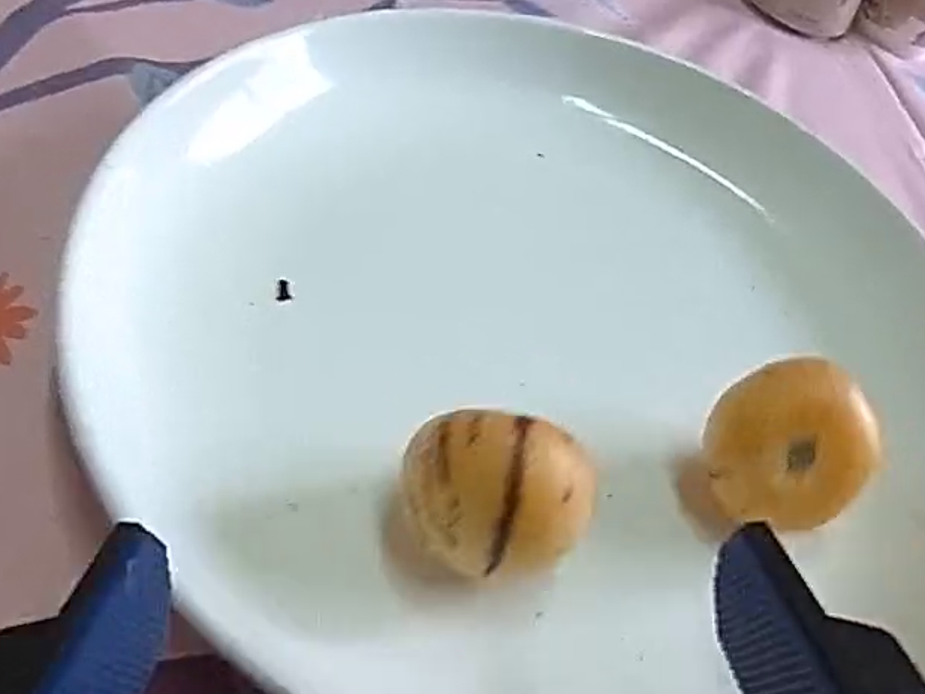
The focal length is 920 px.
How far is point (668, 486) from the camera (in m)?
0.226
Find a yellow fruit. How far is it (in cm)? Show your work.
Position in the image: (499, 492)
Edges: (400, 494), (594, 494)
Size in the image = 594 - 400 = 194 px
True size: about 4.0 cm
Distance from the camera = focal length * true size / size in the image = 920 * 4.0 / 194 = 19.0 cm
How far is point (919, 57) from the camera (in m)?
0.453
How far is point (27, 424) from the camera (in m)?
0.205
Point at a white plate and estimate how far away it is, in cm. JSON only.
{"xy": [557, 222], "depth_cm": 28.5}
